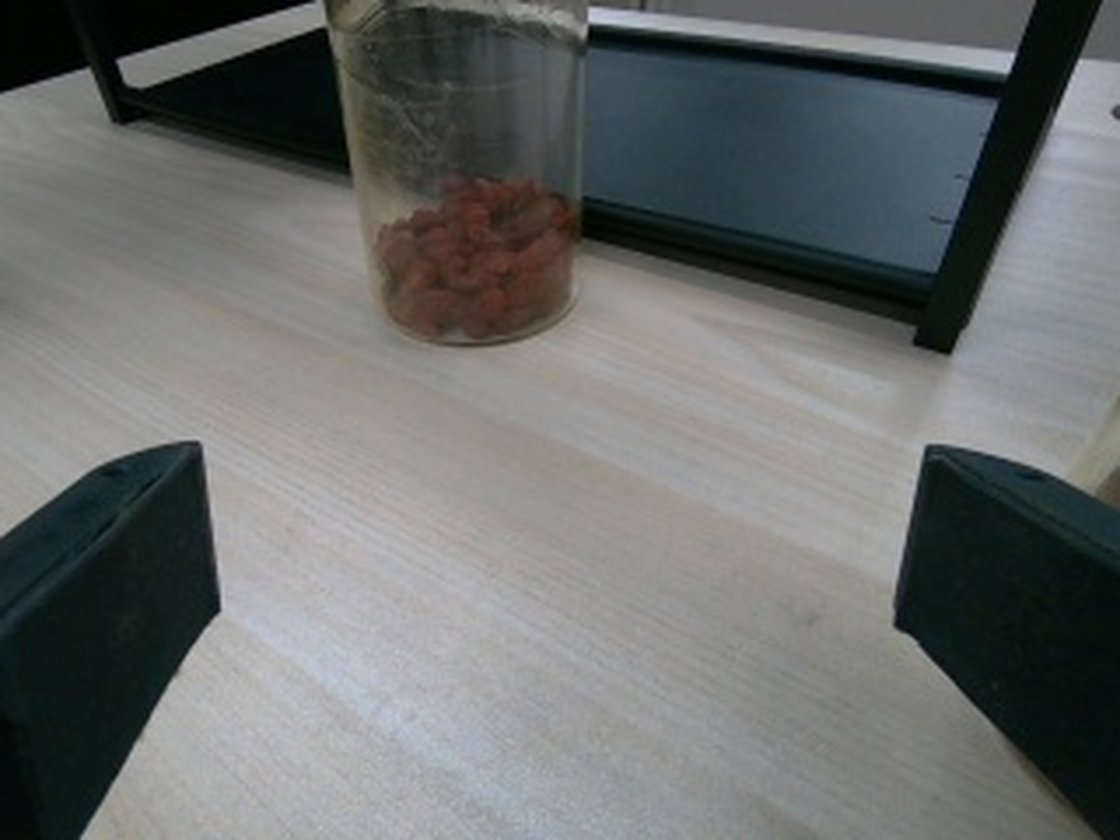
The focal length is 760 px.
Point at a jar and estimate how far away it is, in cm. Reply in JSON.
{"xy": [456, 68], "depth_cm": 17.9}
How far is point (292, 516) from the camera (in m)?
0.174
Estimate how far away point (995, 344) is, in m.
0.210
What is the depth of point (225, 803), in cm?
12.5
